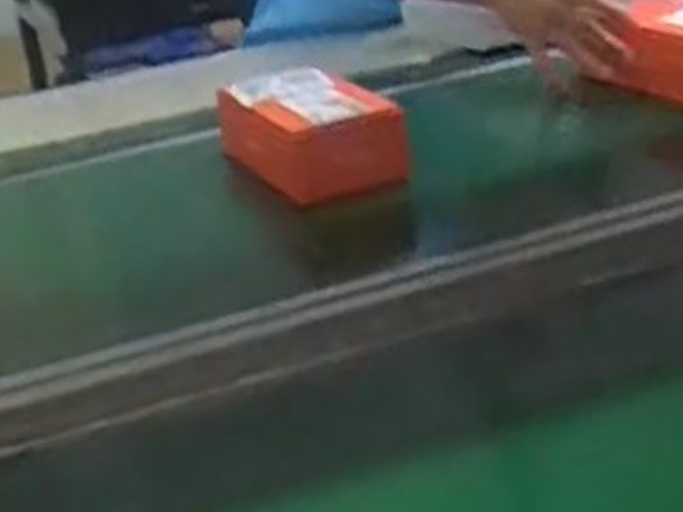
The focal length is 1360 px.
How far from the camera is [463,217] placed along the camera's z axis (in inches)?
49.21

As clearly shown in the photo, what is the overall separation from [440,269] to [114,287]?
452 millimetres

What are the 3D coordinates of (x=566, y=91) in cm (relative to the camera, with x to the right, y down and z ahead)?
(21.0, -15.3, 127.7)

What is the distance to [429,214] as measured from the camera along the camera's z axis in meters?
1.256

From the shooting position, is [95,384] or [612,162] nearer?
[95,384]

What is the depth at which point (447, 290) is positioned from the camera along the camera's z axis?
845 mm

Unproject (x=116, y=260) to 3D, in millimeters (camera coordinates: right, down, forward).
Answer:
(-207, 4, 1248)

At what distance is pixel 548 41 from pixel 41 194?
0.477 metres

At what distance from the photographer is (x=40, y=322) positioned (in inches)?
48.76

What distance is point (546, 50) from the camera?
1.251 m

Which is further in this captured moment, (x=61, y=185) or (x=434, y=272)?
(x=61, y=185)

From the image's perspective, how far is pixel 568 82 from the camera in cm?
127.3

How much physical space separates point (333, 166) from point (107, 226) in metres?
0.284

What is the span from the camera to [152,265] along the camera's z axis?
4.106ft

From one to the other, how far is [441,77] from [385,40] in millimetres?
202

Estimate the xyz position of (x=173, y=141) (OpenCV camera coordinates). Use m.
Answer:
(-0.155, -0.106, 1.257)

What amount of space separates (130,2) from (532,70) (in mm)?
1340

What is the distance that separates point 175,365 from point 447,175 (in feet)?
1.678

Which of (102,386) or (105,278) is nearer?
(102,386)

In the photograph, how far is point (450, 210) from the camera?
1254 millimetres

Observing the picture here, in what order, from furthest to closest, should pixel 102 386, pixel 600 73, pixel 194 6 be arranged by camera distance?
pixel 194 6 > pixel 600 73 > pixel 102 386

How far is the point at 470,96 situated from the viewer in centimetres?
131.7

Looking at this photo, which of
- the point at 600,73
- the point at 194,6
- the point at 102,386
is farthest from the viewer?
the point at 194,6
